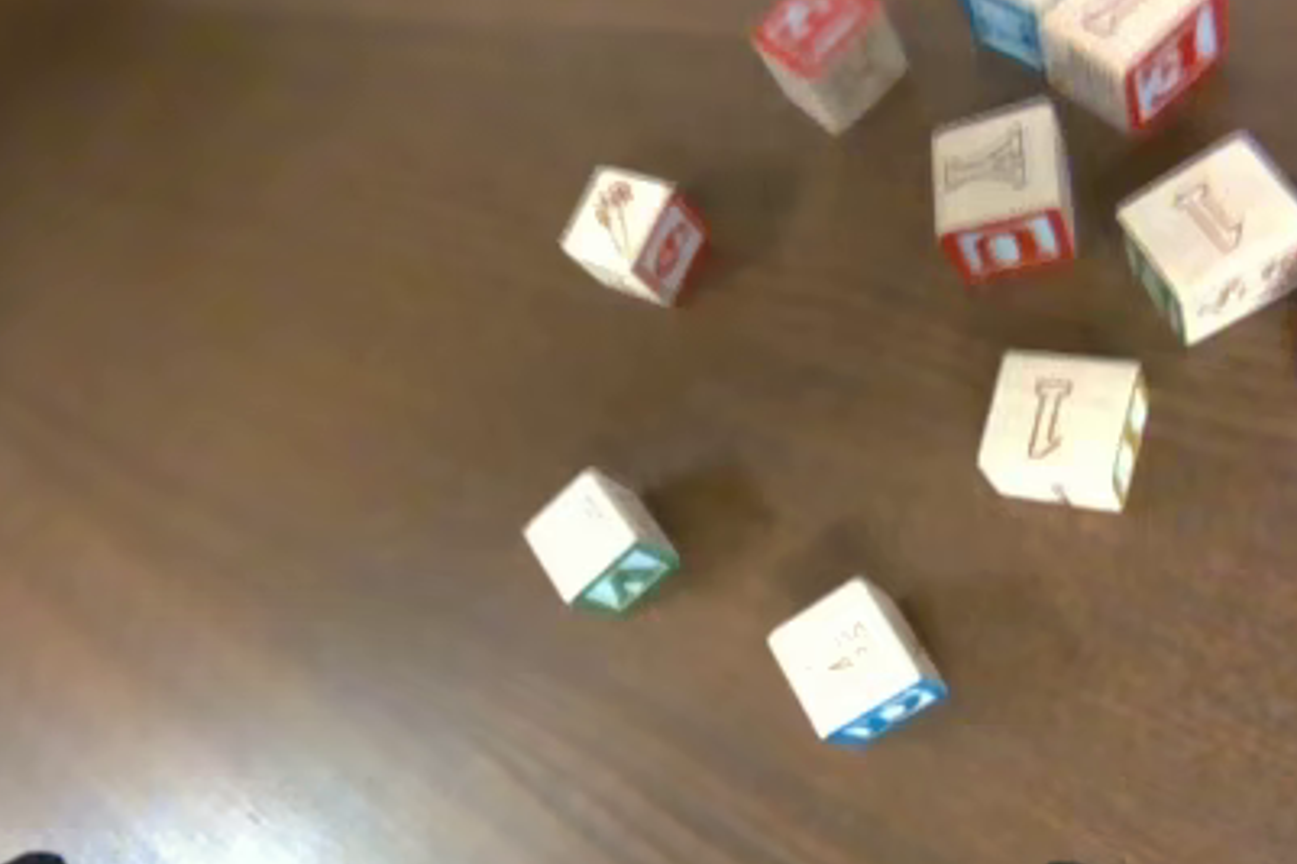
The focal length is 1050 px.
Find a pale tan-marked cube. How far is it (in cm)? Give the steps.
Position in the image: (1062, 428)
Opposite edges: (987, 415), (1140, 440)
Size in the image = √((1140 - 987)² + (440 - 415)²) = 155 px
Real size ≈ 3.5 cm
Distance from the camera = focal length · real size / size in the image = 1050 · 3.5 / 155 = 23.7 cm
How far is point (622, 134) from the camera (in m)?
0.391
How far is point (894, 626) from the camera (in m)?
0.265
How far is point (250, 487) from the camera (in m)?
0.457
